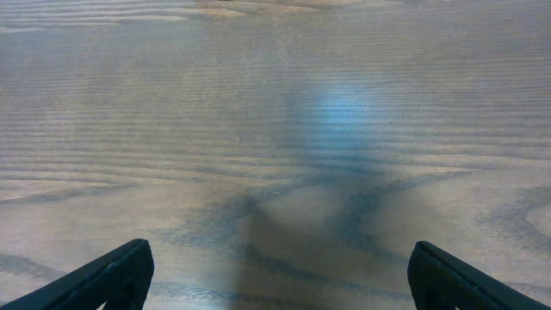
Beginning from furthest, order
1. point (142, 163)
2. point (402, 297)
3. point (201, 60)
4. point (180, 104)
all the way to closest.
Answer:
point (201, 60)
point (180, 104)
point (142, 163)
point (402, 297)

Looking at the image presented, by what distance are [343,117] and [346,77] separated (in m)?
0.042

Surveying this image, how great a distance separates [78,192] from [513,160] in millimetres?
329

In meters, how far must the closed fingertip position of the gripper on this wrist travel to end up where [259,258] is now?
0.098

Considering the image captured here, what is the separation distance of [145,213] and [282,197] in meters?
0.102

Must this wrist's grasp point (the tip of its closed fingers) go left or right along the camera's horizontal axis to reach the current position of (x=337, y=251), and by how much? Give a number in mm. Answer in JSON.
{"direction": "right", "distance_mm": 40}

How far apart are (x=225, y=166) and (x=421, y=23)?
22.8 cm

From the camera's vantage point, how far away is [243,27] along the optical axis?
281 millimetres

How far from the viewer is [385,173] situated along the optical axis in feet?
0.672

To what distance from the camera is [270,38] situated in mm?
271

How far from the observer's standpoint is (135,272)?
0.086 metres

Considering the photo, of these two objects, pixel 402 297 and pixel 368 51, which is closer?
pixel 402 297

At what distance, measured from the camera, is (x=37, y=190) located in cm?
22.0

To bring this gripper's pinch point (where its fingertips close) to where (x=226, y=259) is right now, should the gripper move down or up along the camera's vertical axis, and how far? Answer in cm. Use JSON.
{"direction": "down", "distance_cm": 3.6}

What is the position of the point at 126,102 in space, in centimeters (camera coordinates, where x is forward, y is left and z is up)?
(25.0, 13.5, 4.7)

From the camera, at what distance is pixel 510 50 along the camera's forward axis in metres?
0.244

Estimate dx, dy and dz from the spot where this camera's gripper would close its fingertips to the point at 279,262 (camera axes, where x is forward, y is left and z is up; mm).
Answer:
(89, -2, -37)

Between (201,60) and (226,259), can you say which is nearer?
(226,259)

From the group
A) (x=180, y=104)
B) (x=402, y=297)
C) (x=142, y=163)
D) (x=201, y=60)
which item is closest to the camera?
(x=402, y=297)

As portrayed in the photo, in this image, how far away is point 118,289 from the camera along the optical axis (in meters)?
0.079

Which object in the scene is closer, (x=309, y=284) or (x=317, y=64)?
(x=309, y=284)

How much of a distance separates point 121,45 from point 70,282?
0.284m

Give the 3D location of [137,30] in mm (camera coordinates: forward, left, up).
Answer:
(291, 147, 131)

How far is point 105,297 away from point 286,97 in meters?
0.195

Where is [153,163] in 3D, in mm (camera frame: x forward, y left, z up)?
(223, 99, -6)

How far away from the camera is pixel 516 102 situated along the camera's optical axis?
0.222 meters

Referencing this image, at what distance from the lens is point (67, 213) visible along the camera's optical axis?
21.0cm
